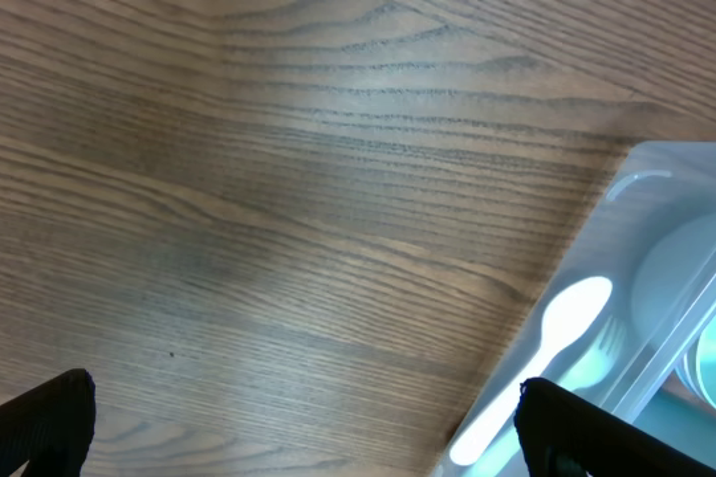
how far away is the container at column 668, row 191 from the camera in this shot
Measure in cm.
~25.8 cm
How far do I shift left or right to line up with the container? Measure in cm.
right 21.8 cm
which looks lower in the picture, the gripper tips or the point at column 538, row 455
the point at column 538, row 455
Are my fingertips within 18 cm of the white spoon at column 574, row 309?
no
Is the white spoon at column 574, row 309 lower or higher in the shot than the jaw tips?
higher
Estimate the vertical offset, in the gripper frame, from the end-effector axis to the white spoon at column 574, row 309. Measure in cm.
down 9.1 cm
